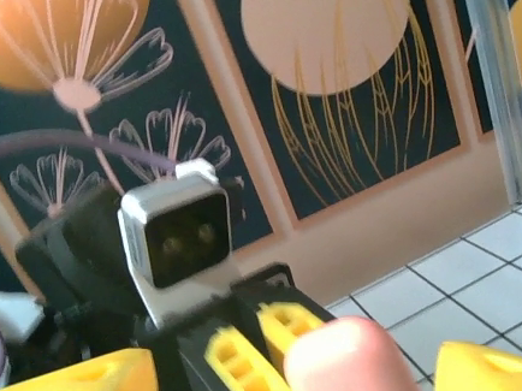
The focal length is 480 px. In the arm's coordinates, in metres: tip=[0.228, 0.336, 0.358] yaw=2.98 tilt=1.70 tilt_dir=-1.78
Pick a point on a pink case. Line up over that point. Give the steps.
Pink case: at (348, 373)
Where the gripper would land: below the image
Gap right in the image ≈ 0.004 m
Gap up in the image ≈ 0.050 m
Image right, in the arm's axes = (cos(yaw), sin(yaw)) = (cos(2.98), sin(2.98)) = (-0.987, 0.161)
Image up, in the arm's axes = (-sin(yaw), cos(yaw)) = (-0.161, -0.987)
Move = gap right × image right + gap up × image up = 0.004 × (-0.987, 0.161) + 0.050 × (-0.161, -0.987) = (-0.012, -0.049) m
Target = tip + move = (0.228, 0.336) + (-0.012, -0.049) = (0.216, 0.287) m
Length of the move = √((-0.012)² + (-0.049)²) = 0.050 m
Lined up before the move (within 0.02 m)? 0.050 ≥ 0.02, so no
